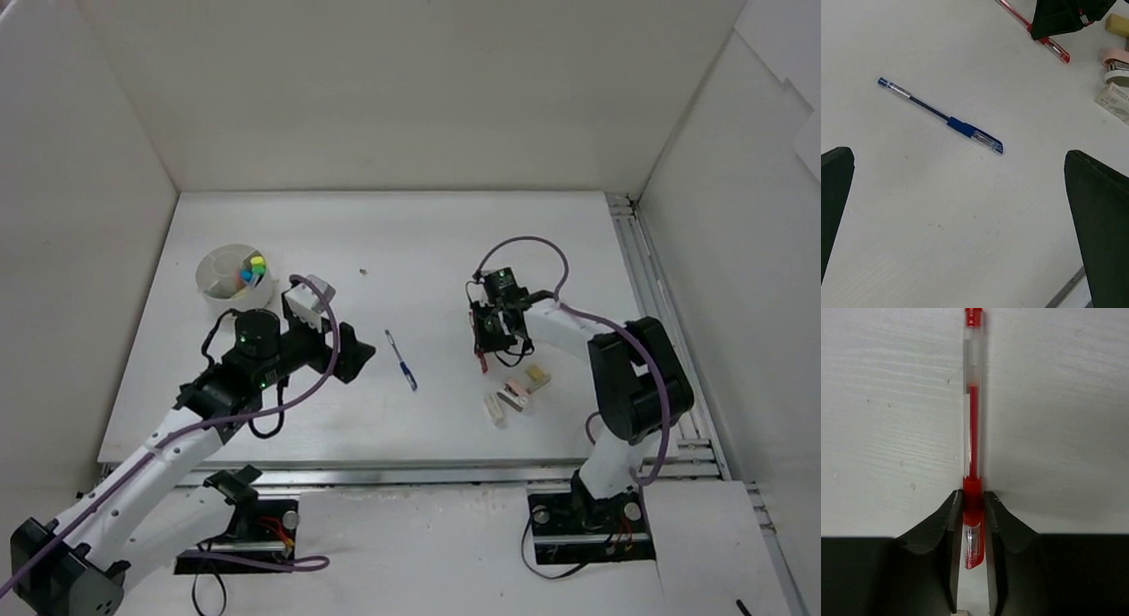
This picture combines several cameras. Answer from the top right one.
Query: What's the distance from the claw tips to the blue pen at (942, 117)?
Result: 21.6 cm
